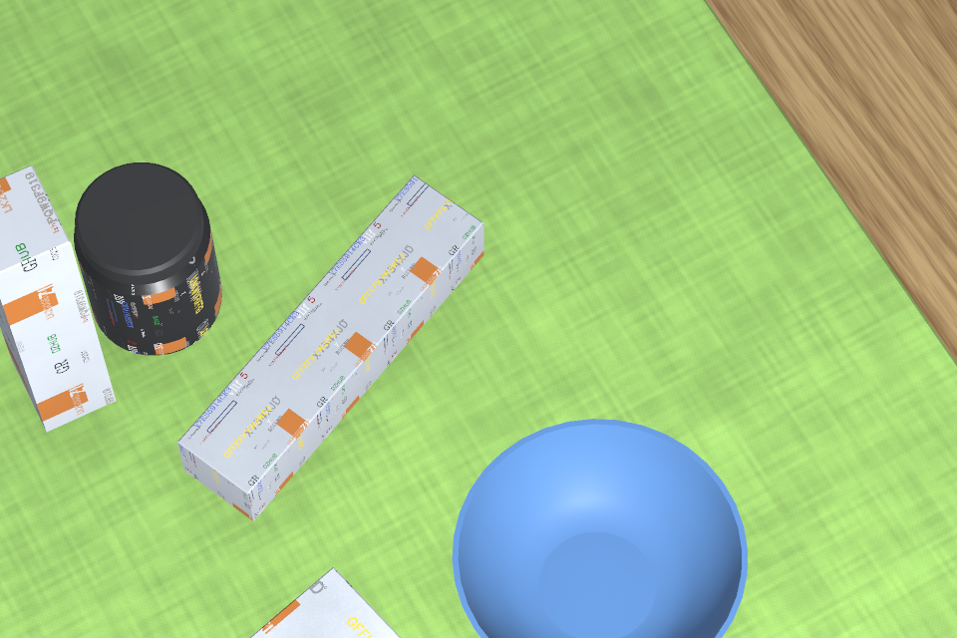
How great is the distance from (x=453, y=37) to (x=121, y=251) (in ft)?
0.88

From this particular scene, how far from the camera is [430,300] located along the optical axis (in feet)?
5.27

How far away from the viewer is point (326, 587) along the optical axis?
4.985ft

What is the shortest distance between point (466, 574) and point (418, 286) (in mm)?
163

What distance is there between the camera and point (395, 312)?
1583 millimetres

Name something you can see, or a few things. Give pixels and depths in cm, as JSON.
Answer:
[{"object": "jar", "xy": [148, 258], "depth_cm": 153.0}]

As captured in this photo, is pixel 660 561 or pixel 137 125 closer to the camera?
pixel 660 561

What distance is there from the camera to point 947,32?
259.1 centimetres

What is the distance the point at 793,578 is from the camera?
1562 millimetres

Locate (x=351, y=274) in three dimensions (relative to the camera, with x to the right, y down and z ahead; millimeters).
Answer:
(-67, -23, 1593)

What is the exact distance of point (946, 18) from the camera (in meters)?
2.60

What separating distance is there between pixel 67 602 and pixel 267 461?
0.420 feet

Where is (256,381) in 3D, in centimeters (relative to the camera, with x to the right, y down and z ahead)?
(-11.5, 3.2, 156.7)

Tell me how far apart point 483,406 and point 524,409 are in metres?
0.02

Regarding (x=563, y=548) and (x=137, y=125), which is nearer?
(x=563, y=548)

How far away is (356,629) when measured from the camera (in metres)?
1.51

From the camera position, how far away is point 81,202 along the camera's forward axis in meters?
1.54
